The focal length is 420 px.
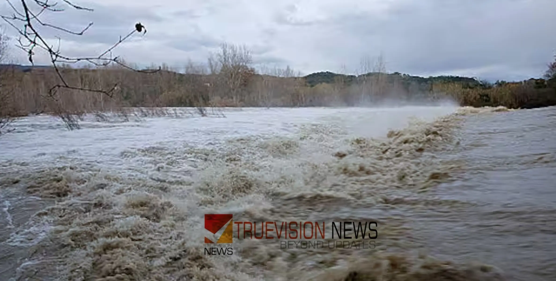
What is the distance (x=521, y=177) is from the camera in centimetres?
530

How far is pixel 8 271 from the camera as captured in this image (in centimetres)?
281

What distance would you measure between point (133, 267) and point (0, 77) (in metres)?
10.3

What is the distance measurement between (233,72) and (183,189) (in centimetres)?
3385

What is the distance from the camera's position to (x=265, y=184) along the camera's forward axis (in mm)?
5477

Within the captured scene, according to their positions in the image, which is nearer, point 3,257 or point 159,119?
point 3,257

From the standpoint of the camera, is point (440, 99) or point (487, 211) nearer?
point (487, 211)

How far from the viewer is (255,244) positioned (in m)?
3.35

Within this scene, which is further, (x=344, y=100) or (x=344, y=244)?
(x=344, y=100)

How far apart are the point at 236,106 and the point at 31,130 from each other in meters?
21.2

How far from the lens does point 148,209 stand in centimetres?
423

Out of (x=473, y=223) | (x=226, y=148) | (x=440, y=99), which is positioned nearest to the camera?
(x=473, y=223)

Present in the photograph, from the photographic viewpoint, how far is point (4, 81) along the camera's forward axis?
37.0 feet

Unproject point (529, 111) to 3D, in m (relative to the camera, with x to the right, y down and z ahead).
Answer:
(10.95, -1.26, 18.47)

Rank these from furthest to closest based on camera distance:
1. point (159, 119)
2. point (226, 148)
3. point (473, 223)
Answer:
point (159, 119), point (226, 148), point (473, 223)

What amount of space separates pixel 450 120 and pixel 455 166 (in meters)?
10.2

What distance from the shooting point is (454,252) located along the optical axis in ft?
9.93

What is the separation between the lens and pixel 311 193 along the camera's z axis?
5070 millimetres

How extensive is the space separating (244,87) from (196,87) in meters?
5.90

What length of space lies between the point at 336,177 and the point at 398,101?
1467 inches

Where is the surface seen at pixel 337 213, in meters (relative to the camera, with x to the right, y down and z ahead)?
(0.59, 0.72, 4.21)

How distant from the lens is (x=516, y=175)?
541 cm

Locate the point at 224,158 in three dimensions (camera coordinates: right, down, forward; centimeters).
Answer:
(-92, 31, 725)
